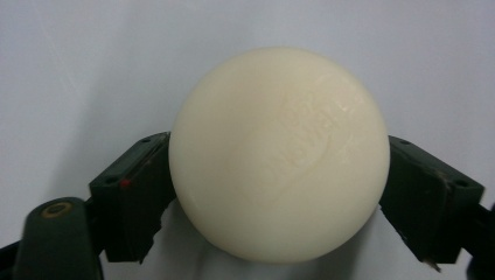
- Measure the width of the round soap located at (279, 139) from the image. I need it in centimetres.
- Roughly 5.7 cm.
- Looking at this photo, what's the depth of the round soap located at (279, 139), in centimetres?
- About 7.0 cm.
